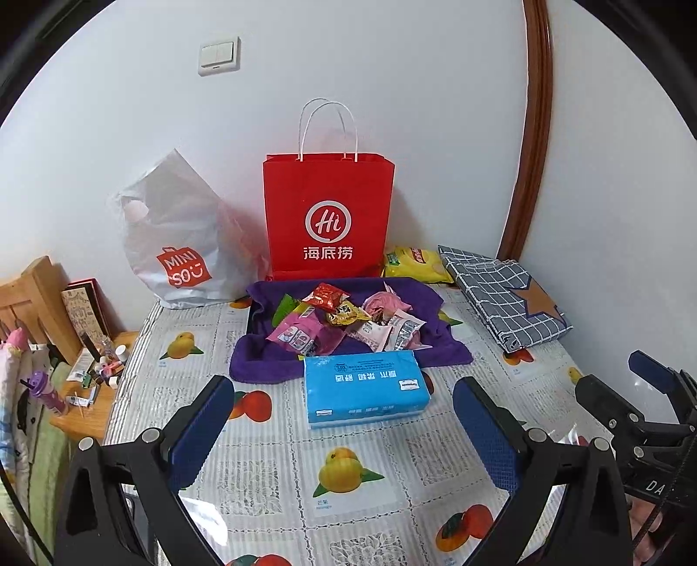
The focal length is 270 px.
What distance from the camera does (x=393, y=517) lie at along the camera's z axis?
22.8cm

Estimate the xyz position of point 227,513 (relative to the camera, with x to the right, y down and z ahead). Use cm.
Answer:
(-13.3, 24.2, 21.3)

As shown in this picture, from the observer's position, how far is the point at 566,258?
51.3 centimetres

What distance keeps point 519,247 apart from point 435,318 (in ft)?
1.582

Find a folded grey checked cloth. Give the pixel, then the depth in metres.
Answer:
(505,296), 0.558 metres

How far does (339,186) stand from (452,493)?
0.493m

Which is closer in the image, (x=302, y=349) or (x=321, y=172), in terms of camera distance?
(x=302, y=349)

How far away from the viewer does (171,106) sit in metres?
0.359

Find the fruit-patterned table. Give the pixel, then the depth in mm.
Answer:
(348, 474), 274 mm

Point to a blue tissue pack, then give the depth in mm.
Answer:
(364, 387), 315 mm

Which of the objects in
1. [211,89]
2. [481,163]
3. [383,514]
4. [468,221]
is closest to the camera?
[383,514]

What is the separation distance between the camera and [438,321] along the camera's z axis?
0.453 metres

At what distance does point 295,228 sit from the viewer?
1.554ft

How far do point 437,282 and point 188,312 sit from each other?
558 mm

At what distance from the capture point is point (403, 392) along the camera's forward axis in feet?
1.027

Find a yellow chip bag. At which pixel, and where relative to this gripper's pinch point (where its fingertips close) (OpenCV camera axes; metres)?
[413, 263], offset (0.161, -0.124, 0.465)

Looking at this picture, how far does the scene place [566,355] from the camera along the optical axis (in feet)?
1.413

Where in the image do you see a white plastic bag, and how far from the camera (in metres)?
[174, 244], 0.383 metres

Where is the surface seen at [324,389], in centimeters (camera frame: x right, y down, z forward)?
(-2.3, 10.5, 31.0)

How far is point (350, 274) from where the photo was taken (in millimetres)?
548

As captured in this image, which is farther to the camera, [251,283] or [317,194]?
[251,283]

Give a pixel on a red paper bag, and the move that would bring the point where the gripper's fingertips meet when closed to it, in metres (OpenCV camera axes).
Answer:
(329, 217), offset (-0.025, -0.189, 0.338)

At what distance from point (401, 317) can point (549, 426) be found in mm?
326
